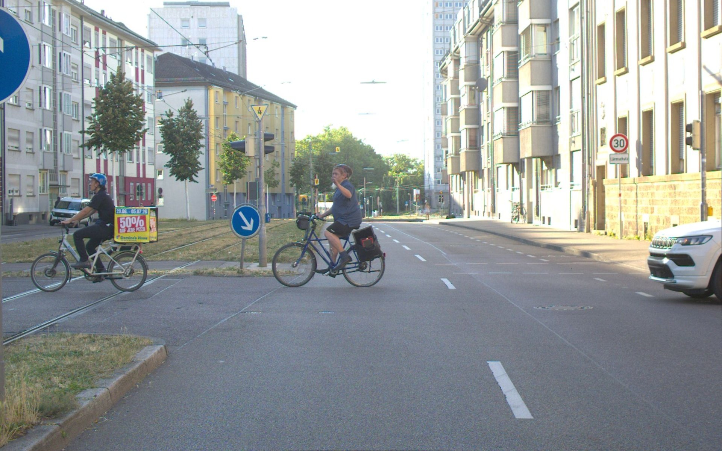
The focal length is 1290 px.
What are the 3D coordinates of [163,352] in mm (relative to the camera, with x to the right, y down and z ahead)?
(-1721, 1155, 11386)

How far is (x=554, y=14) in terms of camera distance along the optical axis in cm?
5344

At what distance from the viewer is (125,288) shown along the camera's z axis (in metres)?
20.5

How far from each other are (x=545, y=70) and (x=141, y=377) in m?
45.1

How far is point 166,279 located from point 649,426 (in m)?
14.7

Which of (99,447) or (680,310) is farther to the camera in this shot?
(680,310)

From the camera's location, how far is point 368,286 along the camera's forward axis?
21.4 metres

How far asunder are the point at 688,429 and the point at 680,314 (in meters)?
8.08

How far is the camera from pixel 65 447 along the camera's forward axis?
24.5ft

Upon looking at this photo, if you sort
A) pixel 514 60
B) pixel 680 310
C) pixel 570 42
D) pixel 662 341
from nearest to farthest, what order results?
pixel 662 341 < pixel 680 310 < pixel 570 42 < pixel 514 60

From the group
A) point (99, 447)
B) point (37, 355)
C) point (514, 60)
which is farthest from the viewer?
point (514, 60)

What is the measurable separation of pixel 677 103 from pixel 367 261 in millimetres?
17108

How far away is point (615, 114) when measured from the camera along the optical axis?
43863 millimetres

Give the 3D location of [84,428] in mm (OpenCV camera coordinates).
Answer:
(-1696, 1279, 7979)

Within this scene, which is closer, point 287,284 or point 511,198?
point 287,284

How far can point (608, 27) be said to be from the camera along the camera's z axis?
1760 inches

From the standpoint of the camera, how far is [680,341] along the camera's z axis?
44.2 ft

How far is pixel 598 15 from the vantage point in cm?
4610

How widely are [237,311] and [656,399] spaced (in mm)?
7871

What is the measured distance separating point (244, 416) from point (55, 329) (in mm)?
5787

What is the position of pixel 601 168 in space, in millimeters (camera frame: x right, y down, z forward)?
(8578, -1860, 45575)

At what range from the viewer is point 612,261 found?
3069cm

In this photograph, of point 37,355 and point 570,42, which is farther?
point 570,42
